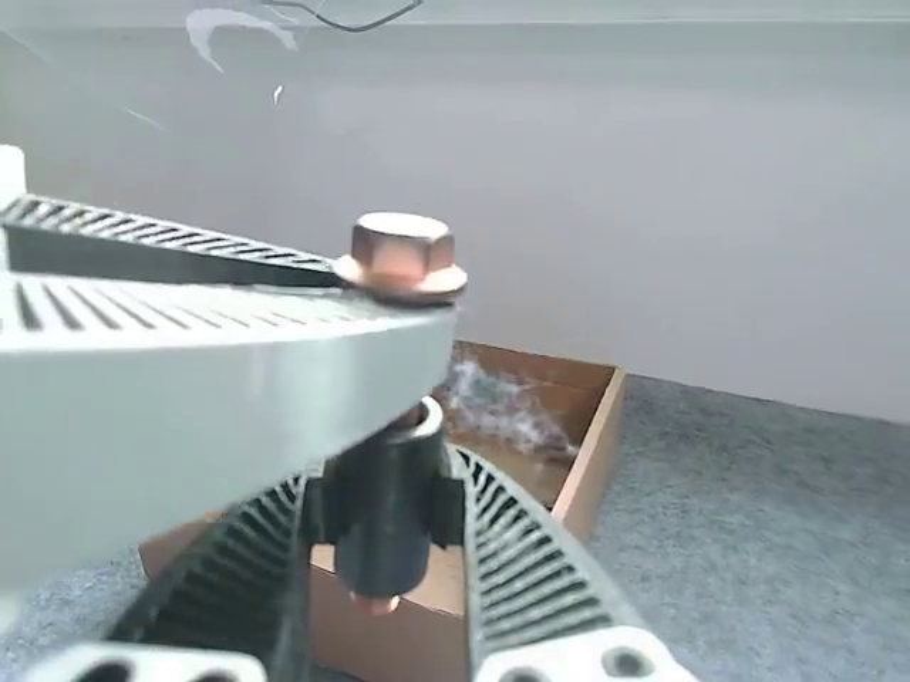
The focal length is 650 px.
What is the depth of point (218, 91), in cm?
50.8
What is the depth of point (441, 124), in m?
0.449
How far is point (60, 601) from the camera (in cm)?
31.6
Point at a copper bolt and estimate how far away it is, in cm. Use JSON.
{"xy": [400, 259], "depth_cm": 9.2}
